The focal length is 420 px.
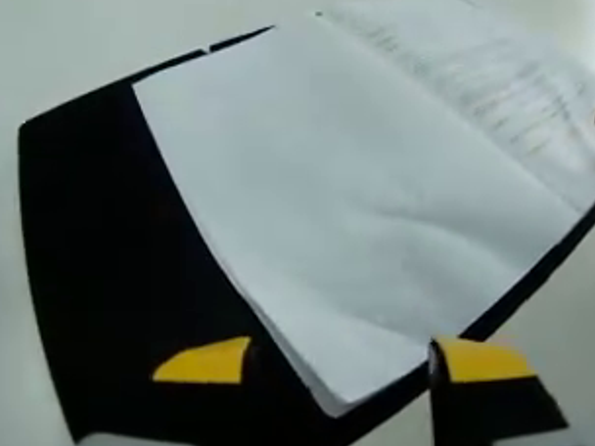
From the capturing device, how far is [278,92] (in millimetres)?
296

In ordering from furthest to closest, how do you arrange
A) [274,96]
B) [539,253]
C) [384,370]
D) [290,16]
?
[290,16] → [274,96] → [539,253] → [384,370]

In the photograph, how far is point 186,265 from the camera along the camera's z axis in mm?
216

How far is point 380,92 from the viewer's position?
28.8cm

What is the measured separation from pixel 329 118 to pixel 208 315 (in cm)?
15.5

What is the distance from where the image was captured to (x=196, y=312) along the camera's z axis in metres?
0.20

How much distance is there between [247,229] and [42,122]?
0.22 meters

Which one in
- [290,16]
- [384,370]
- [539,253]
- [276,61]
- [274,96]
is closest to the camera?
[384,370]

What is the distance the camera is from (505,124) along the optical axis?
261mm

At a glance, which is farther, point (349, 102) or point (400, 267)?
point (349, 102)

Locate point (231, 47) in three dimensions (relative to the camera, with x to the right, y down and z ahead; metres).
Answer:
(-0.061, -0.153, 0.339)

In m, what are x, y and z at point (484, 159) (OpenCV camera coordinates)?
(0.119, -0.038, 0.242)

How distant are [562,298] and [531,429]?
0.522 ft

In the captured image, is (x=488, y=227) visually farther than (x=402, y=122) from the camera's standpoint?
No

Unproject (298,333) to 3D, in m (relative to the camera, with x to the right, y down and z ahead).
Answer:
(0.000, 0.052, 0.190)

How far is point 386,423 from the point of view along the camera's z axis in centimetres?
16.5

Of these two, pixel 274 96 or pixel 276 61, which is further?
pixel 276 61

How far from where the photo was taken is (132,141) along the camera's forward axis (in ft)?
0.90

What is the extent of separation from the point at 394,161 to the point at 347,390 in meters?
0.14

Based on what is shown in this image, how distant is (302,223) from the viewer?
22.6 centimetres

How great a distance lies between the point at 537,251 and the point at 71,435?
0.855 feet

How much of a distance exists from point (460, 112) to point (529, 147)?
56mm

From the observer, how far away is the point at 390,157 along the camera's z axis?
250 mm
